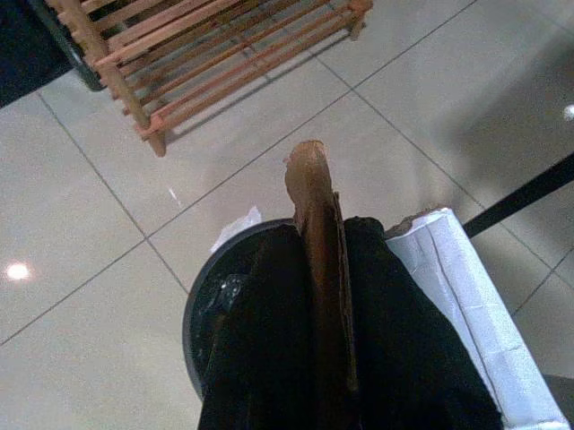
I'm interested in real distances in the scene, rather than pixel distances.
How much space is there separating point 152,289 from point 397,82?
66.6 cm

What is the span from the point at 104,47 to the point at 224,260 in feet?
1.090

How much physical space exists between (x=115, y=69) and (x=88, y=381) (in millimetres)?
499

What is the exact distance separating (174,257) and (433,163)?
0.544 m

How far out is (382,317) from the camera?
0.064 m

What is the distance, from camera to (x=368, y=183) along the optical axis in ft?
2.383

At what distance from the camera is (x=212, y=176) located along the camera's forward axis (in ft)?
2.370

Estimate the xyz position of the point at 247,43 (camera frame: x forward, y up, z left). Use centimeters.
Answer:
(77.7, 36.5, 9.1)

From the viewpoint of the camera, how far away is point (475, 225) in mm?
545

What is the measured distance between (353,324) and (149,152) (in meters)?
0.748

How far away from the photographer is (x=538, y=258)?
0.683 m

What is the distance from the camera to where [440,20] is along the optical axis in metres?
0.871

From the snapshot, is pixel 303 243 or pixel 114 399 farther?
pixel 114 399

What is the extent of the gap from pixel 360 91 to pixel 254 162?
0.938 ft

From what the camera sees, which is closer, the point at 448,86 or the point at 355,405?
the point at 355,405

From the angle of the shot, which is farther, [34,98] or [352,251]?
[34,98]

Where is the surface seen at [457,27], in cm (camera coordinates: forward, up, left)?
(86.7, 44.8, -40.0)

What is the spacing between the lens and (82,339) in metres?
0.620

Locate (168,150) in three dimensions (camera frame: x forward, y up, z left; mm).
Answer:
(740, 129, 249)

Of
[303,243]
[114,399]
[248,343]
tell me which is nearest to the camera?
[248,343]

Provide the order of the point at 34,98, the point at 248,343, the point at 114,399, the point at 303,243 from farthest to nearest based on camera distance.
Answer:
the point at 34,98 > the point at 114,399 > the point at 303,243 > the point at 248,343

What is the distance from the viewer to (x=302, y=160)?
0.113 m

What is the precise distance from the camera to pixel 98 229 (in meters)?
0.685
